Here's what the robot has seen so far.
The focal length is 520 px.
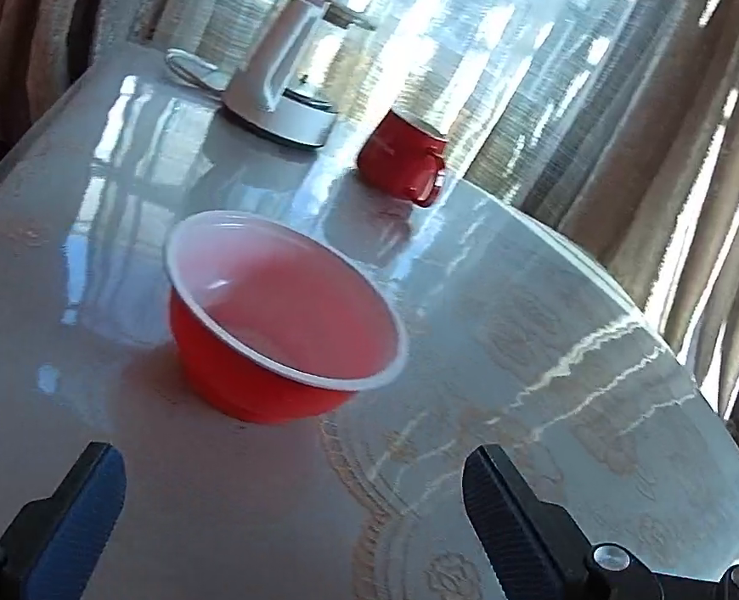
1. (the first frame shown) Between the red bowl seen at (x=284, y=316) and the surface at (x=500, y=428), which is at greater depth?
the surface at (x=500, y=428)
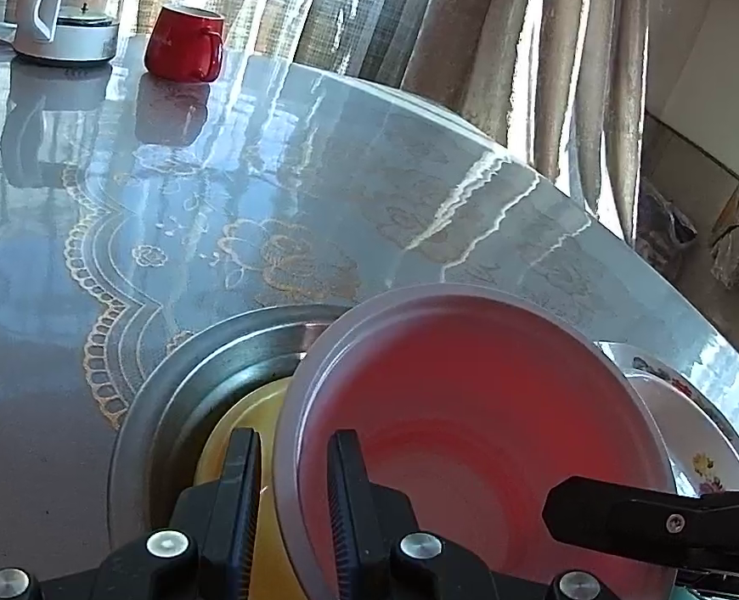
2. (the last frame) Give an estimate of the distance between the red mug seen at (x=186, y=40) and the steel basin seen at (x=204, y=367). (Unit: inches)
about 19.7 inches
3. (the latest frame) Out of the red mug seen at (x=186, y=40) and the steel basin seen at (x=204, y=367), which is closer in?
the steel basin
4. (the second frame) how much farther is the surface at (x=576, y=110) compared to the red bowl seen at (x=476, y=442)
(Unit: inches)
about 45.5 inches
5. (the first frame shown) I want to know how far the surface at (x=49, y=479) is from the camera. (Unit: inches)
about 5.8 inches
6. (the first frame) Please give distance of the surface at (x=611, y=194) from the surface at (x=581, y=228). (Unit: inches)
about 4.4 inches
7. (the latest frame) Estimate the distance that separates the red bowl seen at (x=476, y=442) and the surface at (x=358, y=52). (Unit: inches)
about 46.7 inches
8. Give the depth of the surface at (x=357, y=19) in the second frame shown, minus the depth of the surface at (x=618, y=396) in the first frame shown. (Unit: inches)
23.9 inches
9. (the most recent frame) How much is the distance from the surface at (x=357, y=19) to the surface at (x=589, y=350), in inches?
about 46.0 inches
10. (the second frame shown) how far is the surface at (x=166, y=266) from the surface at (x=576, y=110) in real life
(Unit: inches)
about 53.6 inches
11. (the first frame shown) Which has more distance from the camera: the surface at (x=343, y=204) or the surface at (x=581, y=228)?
the surface at (x=581, y=228)
